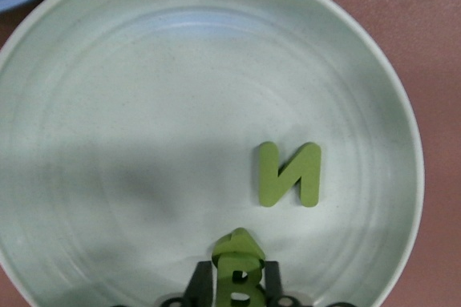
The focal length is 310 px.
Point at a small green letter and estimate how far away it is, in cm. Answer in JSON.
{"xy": [301, 168], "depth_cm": 14.8}
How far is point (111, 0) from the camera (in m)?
0.125
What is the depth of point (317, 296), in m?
0.165
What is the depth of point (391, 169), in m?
0.141
